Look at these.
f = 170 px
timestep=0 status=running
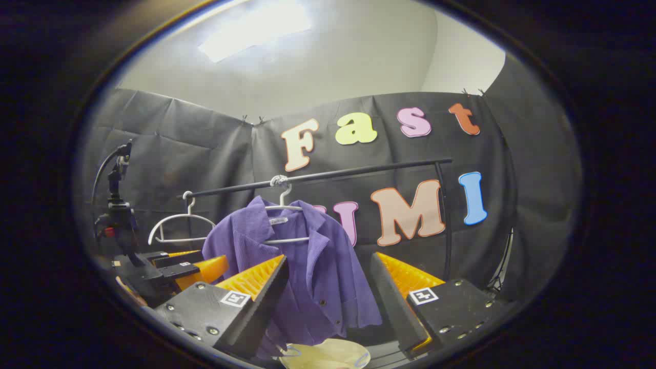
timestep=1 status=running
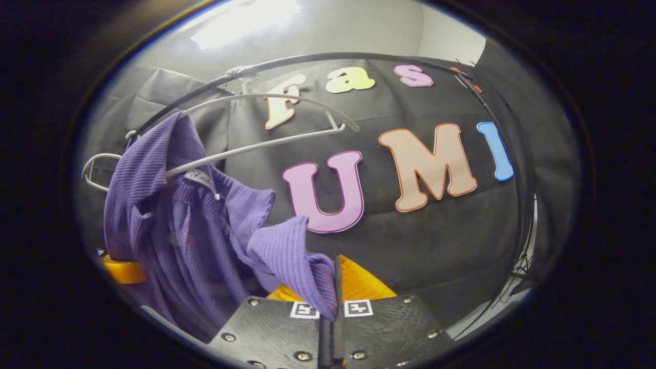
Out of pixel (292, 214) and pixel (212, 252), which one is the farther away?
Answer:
Measured from the camera, the farther of pixel (292, 214) and pixel (212, 252) is pixel (292, 214).
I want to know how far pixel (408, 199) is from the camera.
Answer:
The distance between the lens and pixel (408, 199) is 47.5 cm.
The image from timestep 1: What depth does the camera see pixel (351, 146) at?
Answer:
Pixel (351, 146) is at a depth of 54.2 cm.
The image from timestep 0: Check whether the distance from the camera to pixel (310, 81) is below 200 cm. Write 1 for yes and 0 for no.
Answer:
1
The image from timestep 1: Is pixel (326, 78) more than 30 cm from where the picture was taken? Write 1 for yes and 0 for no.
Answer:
1
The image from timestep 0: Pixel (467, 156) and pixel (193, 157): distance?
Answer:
From pixel (467, 156) to pixel (193, 157) it is 144.7 cm.
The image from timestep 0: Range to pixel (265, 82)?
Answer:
The distance between the camera and pixel (265, 82) comes out to 140.1 cm.
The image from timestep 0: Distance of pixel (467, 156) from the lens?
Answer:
The camera is separated from pixel (467, 156) by 62.5 cm.
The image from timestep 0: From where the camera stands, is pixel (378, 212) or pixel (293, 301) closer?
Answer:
Measured from the camera, the closer of pixel (378, 212) and pixel (293, 301) is pixel (293, 301).
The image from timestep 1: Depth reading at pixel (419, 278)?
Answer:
From the look of it, pixel (419, 278) is 42.1 cm from the camera.
